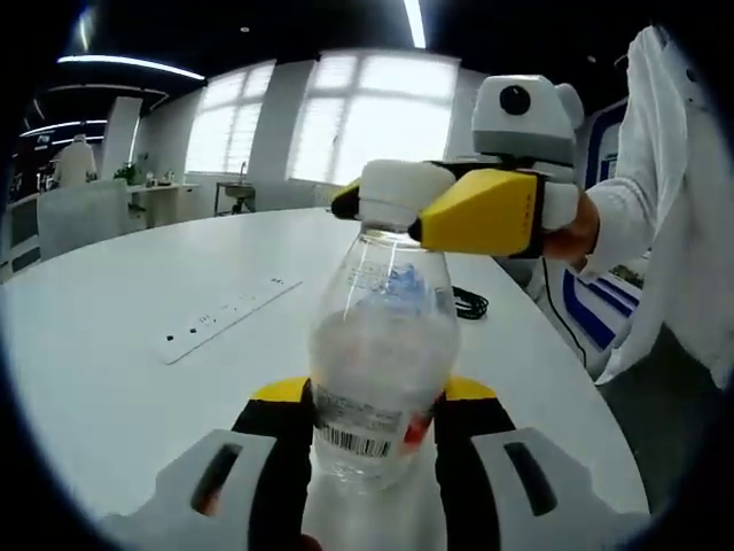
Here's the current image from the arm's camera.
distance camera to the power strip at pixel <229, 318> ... 278 mm
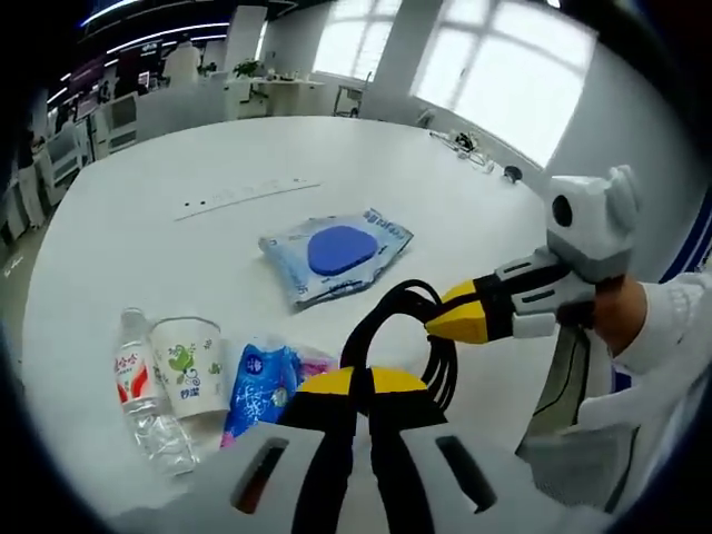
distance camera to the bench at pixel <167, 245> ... 261 mm
